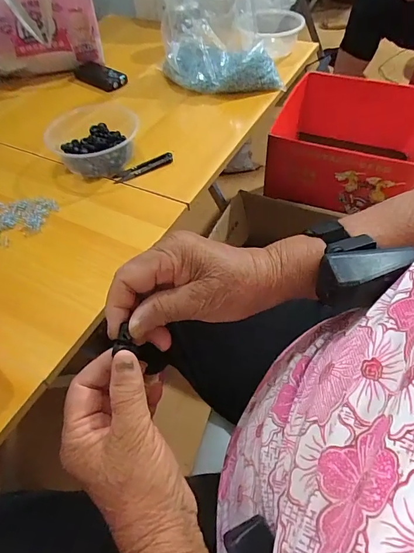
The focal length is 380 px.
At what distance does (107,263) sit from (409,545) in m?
0.426

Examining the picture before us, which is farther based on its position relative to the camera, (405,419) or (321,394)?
(321,394)

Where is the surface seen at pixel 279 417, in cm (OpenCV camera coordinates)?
(5.0, 9.7, 26.6)

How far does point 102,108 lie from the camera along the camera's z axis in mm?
618

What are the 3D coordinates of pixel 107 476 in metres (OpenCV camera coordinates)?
(-0.060, 0.120, 0.232)

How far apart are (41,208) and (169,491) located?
44.4cm

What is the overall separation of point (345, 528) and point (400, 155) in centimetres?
119.3

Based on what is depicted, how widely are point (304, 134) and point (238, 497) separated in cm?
111.7

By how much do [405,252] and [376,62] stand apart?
198.5 cm

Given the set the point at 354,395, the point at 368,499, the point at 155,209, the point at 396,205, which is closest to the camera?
the point at 368,499

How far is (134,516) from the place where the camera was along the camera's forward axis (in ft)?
0.730

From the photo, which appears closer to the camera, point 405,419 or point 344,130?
point 405,419

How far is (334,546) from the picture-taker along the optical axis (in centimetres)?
15.7

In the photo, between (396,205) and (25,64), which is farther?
(25,64)

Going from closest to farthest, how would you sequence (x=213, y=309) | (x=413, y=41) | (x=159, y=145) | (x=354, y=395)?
(x=354, y=395) → (x=213, y=309) → (x=159, y=145) → (x=413, y=41)

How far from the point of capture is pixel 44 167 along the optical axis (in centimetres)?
61.8

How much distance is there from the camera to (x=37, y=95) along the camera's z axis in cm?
78.6

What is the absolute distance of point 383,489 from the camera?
14.7 cm

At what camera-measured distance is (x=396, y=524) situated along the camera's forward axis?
0.143m

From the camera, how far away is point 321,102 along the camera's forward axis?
3.599 feet

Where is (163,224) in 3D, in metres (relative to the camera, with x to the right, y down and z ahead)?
(-0.060, -0.071, 0.530)

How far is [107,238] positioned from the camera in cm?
51.8

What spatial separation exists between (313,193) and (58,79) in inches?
24.42
